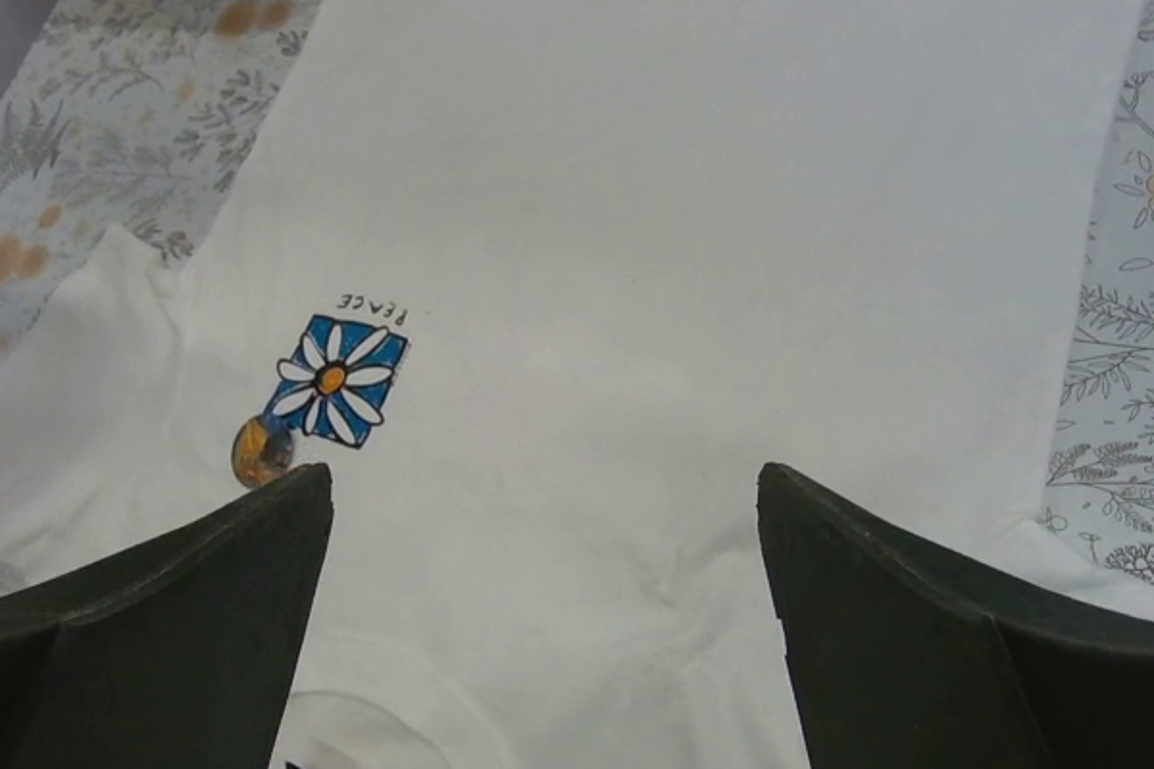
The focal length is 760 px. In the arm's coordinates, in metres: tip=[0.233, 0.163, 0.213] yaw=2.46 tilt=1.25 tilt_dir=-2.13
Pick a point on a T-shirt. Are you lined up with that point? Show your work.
T-shirt: pixel (618, 214)
Spot straight below the gripper: (710, 583)
Offset right in the image ~ -0.034 m
Offset up in the image ~ 0.190 m
Image right, in the arm's axes = (cos(yaw), sin(yaw)) = (cos(2.46), sin(2.46)) = (-0.777, 0.630)
Image up, in the arm's axes = (-sin(yaw), cos(yaw)) = (-0.630, -0.777)
Move = offset right * image right + offset up * image up = -0.034 * (-0.777, 0.630) + 0.190 * (-0.630, -0.777) = (-0.093, -0.169) m
Target = tip + move = (0.233, 0.163) + (-0.093, -0.169) = (0.140, -0.006) m
Length of the move = sqrt((-0.093)**2 + (-0.169)**2) = 0.193 m
Lined up (within 0.02 m)? 0.193 >= 0.02, so no
